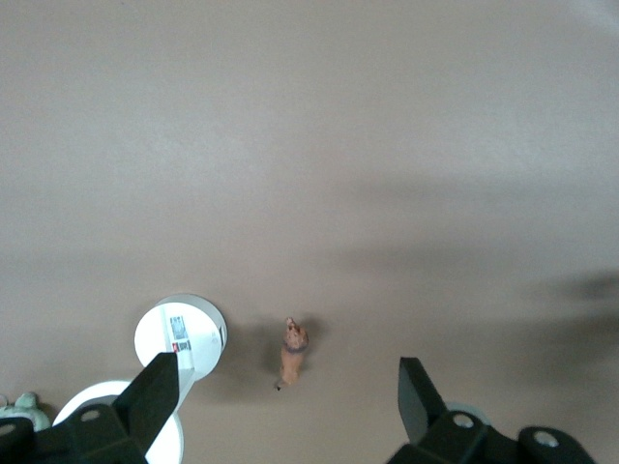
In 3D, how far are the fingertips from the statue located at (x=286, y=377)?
approximately 0.361 m
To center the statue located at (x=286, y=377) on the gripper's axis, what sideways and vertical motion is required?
left 0.025 m / down 0.156 m
